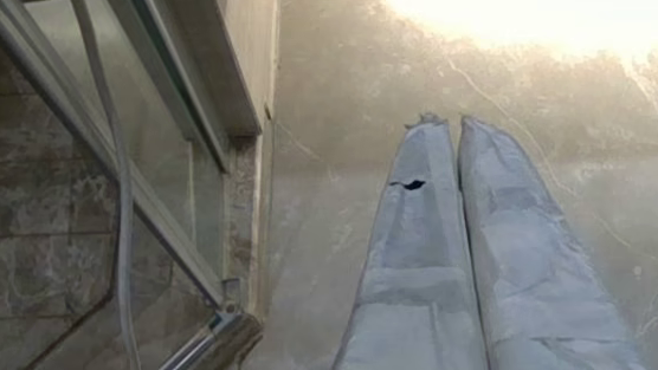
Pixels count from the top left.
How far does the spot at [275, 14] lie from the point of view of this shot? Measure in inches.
29.9 in.
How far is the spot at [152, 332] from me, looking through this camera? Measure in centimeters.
59.0 cm.
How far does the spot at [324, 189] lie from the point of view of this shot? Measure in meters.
0.687 m.
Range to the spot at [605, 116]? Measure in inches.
27.1 in.
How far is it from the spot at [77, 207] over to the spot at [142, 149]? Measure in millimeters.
227 mm.
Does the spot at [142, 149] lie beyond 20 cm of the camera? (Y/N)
Y.
